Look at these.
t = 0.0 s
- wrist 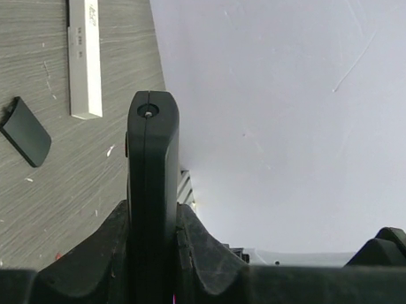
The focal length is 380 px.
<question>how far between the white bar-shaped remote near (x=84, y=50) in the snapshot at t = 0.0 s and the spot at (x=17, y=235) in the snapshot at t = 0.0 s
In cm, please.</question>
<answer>20.8 centimeters</answer>
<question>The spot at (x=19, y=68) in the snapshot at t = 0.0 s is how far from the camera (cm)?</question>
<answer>32.8 centimeters</answer>
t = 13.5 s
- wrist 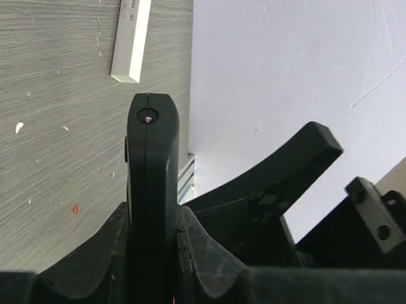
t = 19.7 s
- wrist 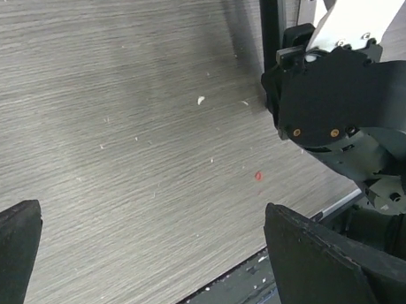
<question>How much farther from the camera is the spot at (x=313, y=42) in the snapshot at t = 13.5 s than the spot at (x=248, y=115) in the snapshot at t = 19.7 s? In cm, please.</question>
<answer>29.5 centimeters</answer>
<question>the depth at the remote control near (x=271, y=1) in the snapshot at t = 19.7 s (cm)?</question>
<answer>32.3 centimeters</answer>
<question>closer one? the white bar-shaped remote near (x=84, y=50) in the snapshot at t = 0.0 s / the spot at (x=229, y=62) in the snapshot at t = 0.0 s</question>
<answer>the white bar-shaped remote near (x=84, y=50) in the snapshot at t = 0.0 s</answer>
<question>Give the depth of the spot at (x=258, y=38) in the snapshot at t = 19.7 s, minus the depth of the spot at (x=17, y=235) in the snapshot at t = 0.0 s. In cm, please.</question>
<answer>12.6 centimeters</answer>
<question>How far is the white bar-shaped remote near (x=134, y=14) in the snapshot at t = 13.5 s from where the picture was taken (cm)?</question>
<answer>41.6 centimeters</answer>
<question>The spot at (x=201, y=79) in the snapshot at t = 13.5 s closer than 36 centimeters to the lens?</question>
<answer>no</answer>
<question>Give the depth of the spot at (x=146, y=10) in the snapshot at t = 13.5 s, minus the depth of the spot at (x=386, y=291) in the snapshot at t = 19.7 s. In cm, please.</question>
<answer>36.1 centimeters</answer>
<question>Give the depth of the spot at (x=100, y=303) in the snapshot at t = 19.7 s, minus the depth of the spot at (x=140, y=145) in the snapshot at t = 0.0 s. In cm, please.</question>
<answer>23.0 centimeters</answer>
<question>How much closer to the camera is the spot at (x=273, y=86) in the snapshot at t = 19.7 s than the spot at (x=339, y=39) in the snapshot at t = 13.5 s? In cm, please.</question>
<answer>32.6 centimeters</answer>
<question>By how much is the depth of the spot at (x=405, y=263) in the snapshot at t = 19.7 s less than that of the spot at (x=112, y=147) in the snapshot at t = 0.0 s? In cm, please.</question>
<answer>40.8 centimeters</answer>
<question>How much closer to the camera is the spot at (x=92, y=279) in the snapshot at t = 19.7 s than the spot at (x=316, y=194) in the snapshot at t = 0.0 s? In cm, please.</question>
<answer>47.8 centimeters</answer>
